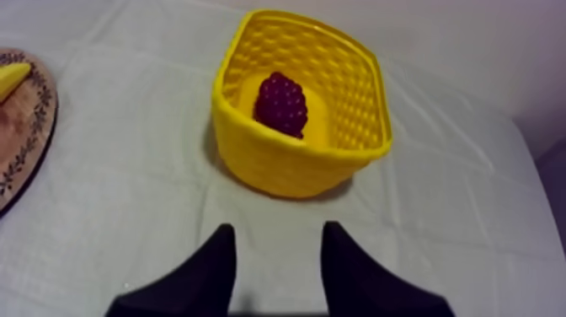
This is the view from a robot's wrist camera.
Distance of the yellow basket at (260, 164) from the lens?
Around 30.0 centimeters.
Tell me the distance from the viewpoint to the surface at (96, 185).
Its depth is about 28.7 centimeters.
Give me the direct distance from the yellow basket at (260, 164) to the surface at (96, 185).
17.0 centimeters or so.
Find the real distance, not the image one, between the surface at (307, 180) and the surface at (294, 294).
I'd say 11.2 centimeters.
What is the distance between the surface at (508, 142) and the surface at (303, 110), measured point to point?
53.6 centimeters or so.
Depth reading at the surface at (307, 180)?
Roughly 31.7 centimeters from the viewpoint.
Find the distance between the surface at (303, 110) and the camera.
It's 38.1 centimeters away.
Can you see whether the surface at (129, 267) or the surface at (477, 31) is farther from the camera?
I think the surface at (477, 31).
